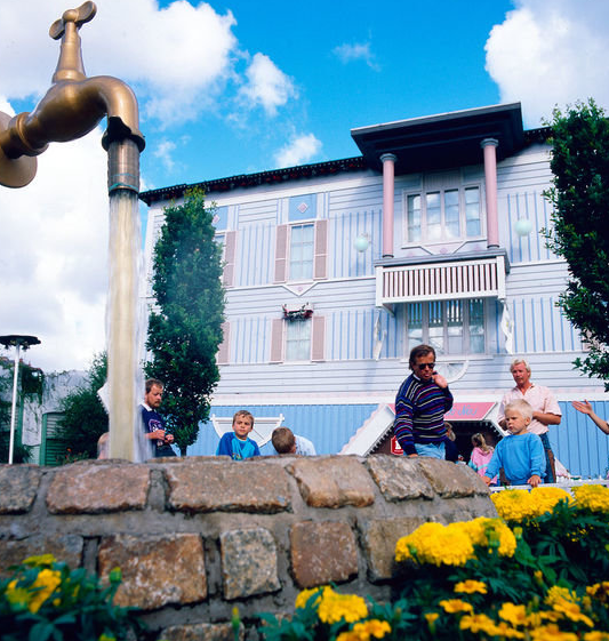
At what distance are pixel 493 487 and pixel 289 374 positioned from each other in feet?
31.9

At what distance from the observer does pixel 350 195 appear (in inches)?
604

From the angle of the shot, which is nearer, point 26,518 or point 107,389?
point 26,518

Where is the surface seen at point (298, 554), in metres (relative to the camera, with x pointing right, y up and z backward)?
(-0.02, -0.74, -2.08)

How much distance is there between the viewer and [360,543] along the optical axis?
2.22 metres

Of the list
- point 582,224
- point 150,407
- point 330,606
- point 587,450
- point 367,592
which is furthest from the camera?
point 587,450

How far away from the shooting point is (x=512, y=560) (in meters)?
2.22

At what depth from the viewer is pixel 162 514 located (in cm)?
197

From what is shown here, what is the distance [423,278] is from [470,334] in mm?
1503

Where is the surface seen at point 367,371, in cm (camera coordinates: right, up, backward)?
(135, -111, -1423)

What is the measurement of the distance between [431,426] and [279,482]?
179cm

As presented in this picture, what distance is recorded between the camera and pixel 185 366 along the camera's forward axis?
11.5 meters

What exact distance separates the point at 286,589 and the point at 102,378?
697 inches

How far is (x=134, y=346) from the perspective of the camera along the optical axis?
290 centimetres

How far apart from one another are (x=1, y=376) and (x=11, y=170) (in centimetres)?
1560

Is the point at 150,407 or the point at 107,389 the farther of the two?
the point at 150,407

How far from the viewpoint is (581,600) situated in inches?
81.4

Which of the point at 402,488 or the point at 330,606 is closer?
the point at 330,606

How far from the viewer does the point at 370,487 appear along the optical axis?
2.38 meters

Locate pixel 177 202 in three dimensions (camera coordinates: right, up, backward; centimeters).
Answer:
(-335, 311, -1740)

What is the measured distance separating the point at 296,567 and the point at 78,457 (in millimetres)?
17271

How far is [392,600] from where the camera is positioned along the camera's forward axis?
7.13 feet

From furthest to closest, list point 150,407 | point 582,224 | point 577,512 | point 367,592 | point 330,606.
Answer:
point 582,224, point 150,407, point 577,512, point 367,592, point 330,606
